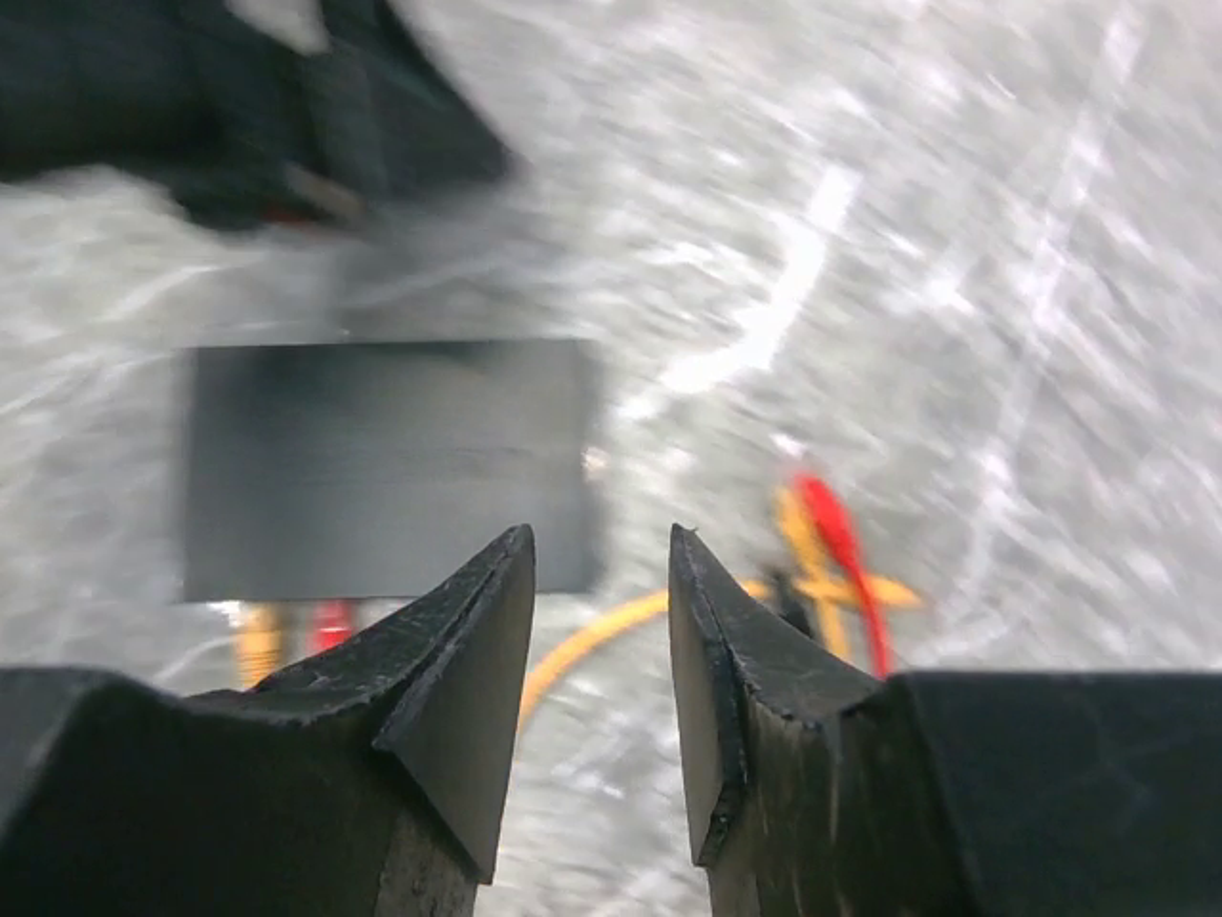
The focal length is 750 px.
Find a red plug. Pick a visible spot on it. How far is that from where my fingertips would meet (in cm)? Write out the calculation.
Where the fingertips would meet: pixel (598, 548), depth: about 14.9 cm
Red plug: pixel (825, 511), depth: about 29.7 cm
Forward = object depth - fingertip depth = 29.7 - 14.9 = 14.8 cm
Right of the fingertips: about 8.5 cm
Down from the fingertips: about 0.4 cm
Distance = sqrt(forward^2 + right^2 + down^2) = sqrt(14.8^2 + 8.5^2 + 0.4^2) = 17.1 cm
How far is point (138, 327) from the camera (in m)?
0.320
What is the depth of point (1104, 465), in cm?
32.1
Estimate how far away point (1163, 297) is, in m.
0.330
